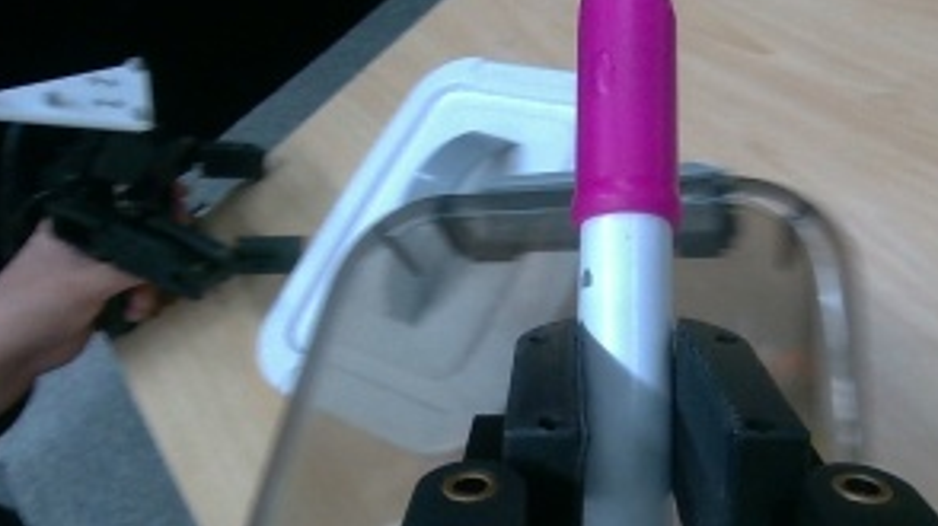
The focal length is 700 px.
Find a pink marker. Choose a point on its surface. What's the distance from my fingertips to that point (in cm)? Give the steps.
Where the fingertips would meet: pixel (612, 390), depth ≈ 11.2 cm
Pink marker: pixel (623, 208), depth ≈ 10.2 cm
Forward = object depth - fingertip depth = 10.2 - 11.2 = -1.0 cm
Right of the fingertips ≈ 0.1 cm
Down from the fingertips ≈ -2.7 cm
Straight-line distance = √(forward² + right² + down²) = √((-1.0)² + 0.1² + (-2.7)²) = 2.9 cm
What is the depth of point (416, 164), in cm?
42.4
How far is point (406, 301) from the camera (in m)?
0.253
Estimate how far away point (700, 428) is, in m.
0.087
